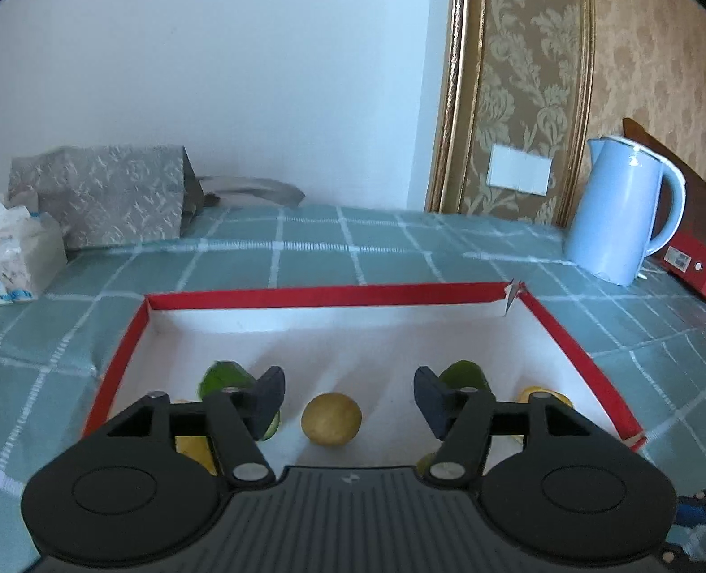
nearer the camera, the point at column 221, row 455 or the point at column 605, row 279 - The point at column 221, row 455.
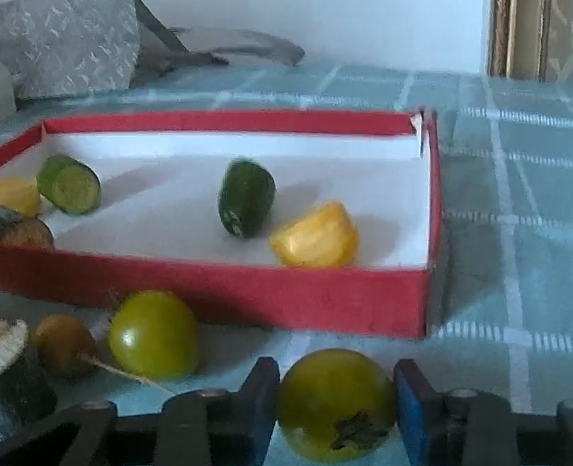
nearer the camera, the point at column 352, row 118 or the point at column 165, row 337 - The point at column 165, row 337.
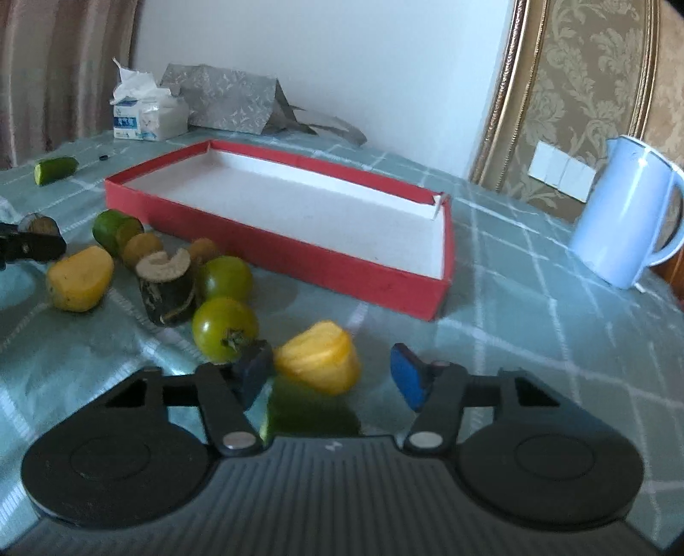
nearer the camera, the point at column 333, row 317 or the point at column 409, row 267 - The point at column 333, row 317.
